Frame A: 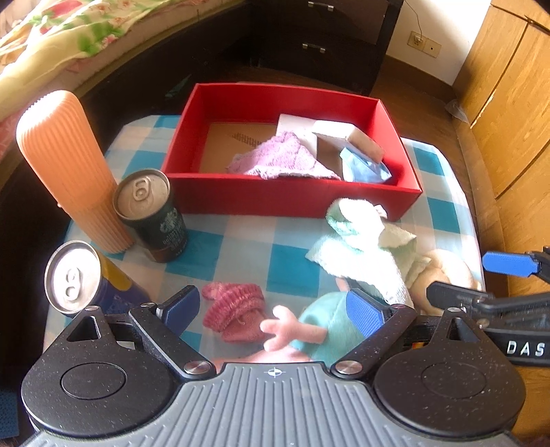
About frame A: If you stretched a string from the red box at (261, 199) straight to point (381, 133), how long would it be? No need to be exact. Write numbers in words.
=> Twenty-two centimetres.
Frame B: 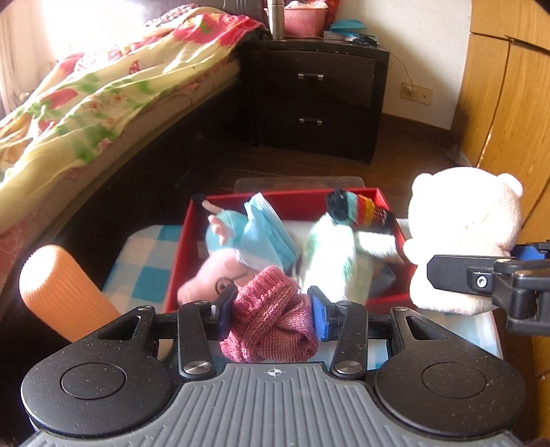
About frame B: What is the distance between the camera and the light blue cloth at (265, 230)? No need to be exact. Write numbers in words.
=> Twenty-eight centimetres.
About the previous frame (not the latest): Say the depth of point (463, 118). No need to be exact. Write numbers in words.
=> Eighty-four centimetres.
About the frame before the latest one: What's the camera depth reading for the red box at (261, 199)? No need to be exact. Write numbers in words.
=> Twenty-seven centimetres.
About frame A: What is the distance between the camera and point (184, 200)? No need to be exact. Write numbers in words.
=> Twenty-seven centimetres.
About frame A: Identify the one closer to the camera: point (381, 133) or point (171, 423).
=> Point (171, 423).
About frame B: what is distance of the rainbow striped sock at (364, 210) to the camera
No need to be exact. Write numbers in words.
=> Thirty centimetres.
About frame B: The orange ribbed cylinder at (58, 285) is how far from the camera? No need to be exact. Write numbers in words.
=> Thirteen centimetres.
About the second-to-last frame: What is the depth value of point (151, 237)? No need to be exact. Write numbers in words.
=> Twenty-one centimetres.
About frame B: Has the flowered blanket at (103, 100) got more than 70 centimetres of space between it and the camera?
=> Nope.
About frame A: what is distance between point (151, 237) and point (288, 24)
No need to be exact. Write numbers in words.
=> Ninety-eight centimetres.
